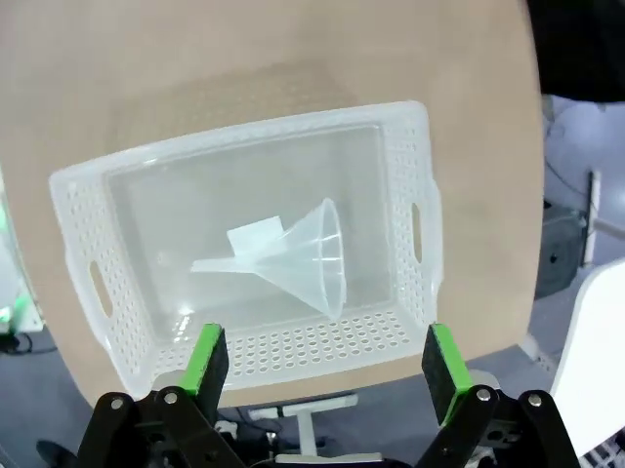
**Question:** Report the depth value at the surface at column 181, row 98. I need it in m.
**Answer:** Depth: 0.280 meters.

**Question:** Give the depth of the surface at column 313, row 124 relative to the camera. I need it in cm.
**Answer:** I'd estimate 23.7 centimeters.

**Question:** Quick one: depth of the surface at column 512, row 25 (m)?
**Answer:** It's roughly 0.292 meters from the lens.

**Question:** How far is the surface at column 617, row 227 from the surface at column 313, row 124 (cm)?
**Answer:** Just about 175.1 centimeters.

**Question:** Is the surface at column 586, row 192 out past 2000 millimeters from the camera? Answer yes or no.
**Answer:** no

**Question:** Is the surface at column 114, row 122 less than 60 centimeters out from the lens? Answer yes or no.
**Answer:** yes

